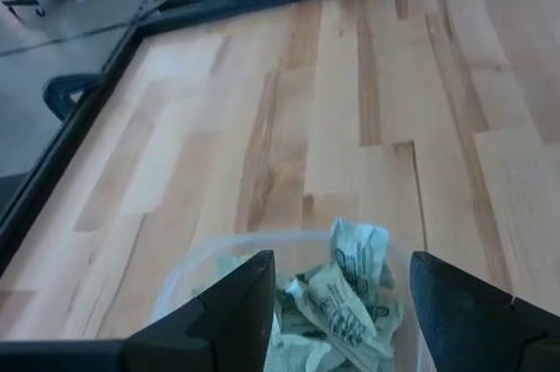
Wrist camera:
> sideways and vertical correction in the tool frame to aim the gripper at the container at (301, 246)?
Left 1.7 cm, down 6.1 cm.
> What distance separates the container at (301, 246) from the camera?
25.7 cm.
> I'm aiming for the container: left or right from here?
Left.
